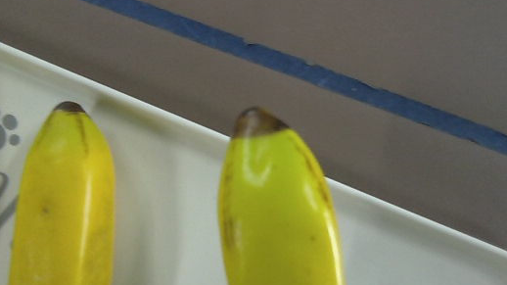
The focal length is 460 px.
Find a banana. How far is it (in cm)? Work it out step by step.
Position in the image: (63, 247)
Edges: (17, 213), (114, 225)
Size in the image = √((114 - 17)² + (225 - 213)²) = 98 px
Real size ≈ 3.7 cm
Depth = focal length × real size / size in the image = 460 × 3.7 / 98 = 17.4 cm
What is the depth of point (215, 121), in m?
0.219
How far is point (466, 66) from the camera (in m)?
0.227
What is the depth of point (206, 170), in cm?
21.4
